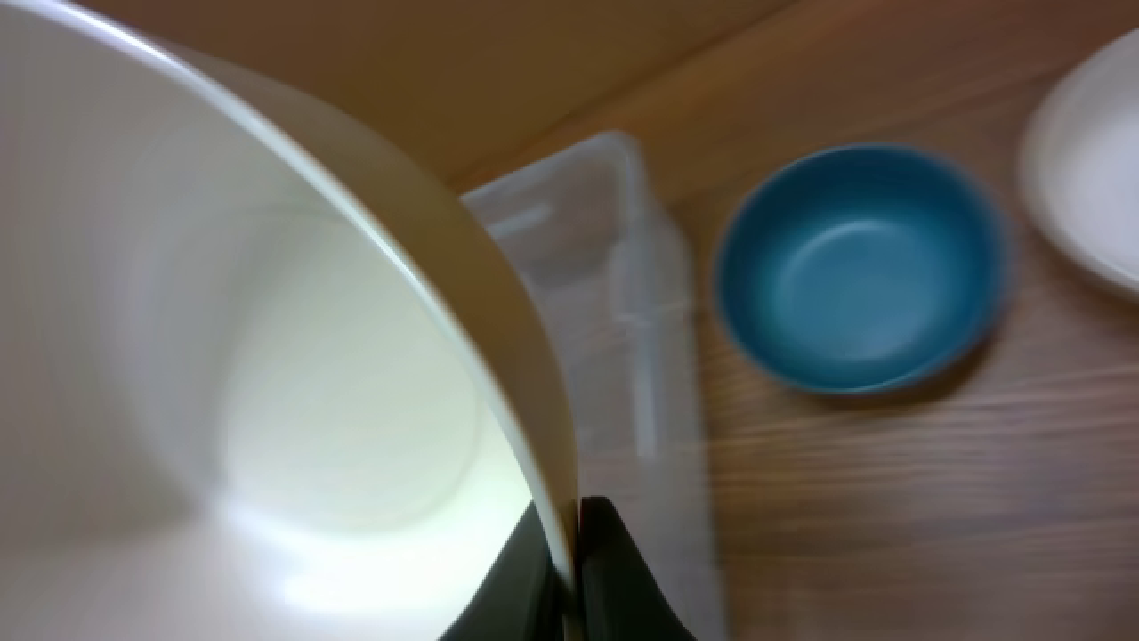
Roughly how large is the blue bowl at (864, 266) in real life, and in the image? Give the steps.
Real size ≈ 16.5 cm
Edges: (861, 145), (861, 392)
Size in the image = 392 − 145 = 247 px
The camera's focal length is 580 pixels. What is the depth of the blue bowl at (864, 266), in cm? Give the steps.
Distance = focal length × real size / size in the image = 580 × 16.5 / 247 = 38.7 cm
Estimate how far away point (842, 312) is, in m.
0.407
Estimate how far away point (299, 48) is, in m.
0.542
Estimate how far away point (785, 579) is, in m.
0.383
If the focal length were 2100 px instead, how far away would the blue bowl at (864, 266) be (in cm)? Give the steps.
Distance = focal length × real size / size in the image = 2100 × 16.5 / 247 = 140.3 cm
